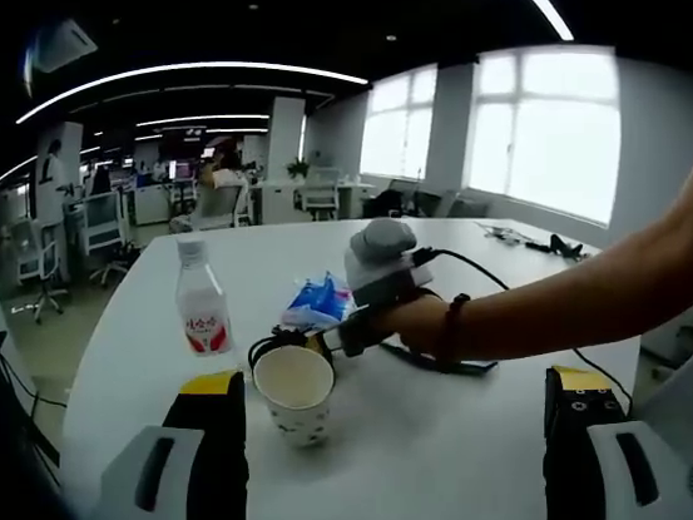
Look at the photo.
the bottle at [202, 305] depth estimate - 0.22 m
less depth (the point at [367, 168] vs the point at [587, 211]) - The point at [587, 211]
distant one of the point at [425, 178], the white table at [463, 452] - The point at [425, 178]
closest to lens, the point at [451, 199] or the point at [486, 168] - The point at [451, 199]
